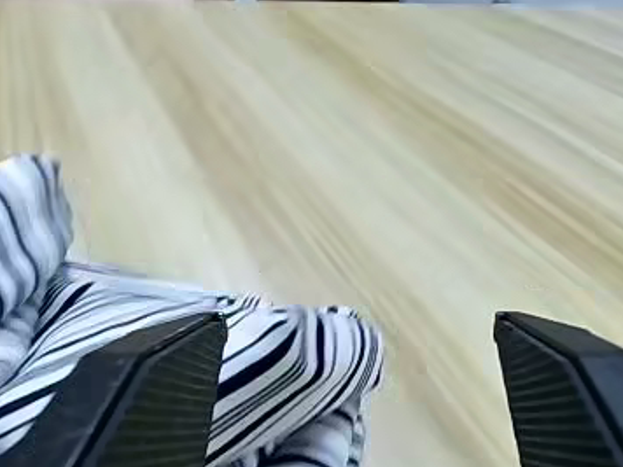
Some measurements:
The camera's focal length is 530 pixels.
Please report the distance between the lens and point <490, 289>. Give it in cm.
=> 25.3
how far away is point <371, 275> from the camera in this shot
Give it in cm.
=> 25.9
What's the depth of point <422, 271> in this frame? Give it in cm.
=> 26.4
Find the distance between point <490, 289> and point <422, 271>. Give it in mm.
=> 35
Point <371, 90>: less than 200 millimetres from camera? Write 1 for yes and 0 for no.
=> 0
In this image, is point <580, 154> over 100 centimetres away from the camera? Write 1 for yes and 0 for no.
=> 0
